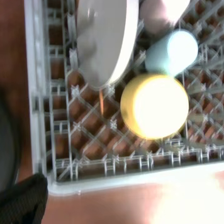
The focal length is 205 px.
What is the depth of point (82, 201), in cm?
37.8
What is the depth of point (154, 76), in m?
0.343
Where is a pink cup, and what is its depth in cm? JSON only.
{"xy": [160, 10], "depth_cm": 34.5}
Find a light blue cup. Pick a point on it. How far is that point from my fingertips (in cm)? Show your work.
Where the fingertips would meet: at (142, 184), depth ≈ 9.5 cm
Light blue cup: at (171, 52), depth ≈ 32.8 cm
Forward = object depth - fingertip depth = 32.8 - 9.5 = 23.3 cm
Right of the fingertips ≈ 4.6 cm
Down from the fingertips ≈ -12.7 cm
Total distance = √(forward² + right² + down²) = √(23.3² + 4.6² + (-12.7)²) = 26.9 cm
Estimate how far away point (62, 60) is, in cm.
37.6
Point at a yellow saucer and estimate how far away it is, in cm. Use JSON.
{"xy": [154, 105], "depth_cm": 33.1}
